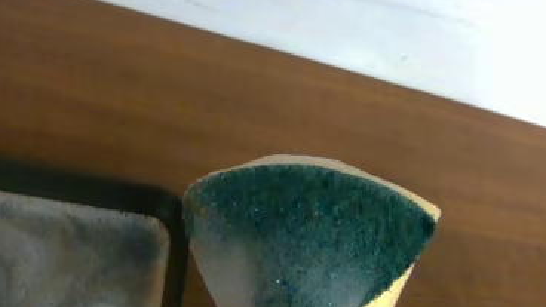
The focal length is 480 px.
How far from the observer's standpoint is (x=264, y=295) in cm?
8.3

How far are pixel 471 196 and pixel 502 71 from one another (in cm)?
12.5

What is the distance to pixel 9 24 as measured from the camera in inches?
14.55

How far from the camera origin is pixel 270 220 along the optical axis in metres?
0.09

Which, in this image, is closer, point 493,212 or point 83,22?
point 83,22

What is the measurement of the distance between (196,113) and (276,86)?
0.08 metres

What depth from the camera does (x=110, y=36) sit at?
1.291 ft

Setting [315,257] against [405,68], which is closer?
[315,257]

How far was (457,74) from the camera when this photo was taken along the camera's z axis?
1.521 ft

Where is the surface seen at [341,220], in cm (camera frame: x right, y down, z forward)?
(1.3, 1.2, 8.6)

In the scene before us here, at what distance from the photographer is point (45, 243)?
11.82 inches

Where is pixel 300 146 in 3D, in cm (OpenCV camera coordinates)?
(2.4, -0.6, 40.5)

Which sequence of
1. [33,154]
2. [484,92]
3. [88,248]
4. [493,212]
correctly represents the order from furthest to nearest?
[484,92] → [493,212] → [33,154] → [88,248]

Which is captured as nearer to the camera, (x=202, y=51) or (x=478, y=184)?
(x=202, y=51)

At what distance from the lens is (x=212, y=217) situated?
0.09 m

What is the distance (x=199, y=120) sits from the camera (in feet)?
1.26

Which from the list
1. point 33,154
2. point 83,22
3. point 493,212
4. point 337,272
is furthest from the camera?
point 493,212

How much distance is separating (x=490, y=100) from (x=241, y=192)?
0.47 meters

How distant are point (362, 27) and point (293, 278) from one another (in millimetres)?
367

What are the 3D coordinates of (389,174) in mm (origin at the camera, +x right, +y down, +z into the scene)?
(104, 19, 422)

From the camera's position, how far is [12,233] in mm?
297

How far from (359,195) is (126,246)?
258 mm
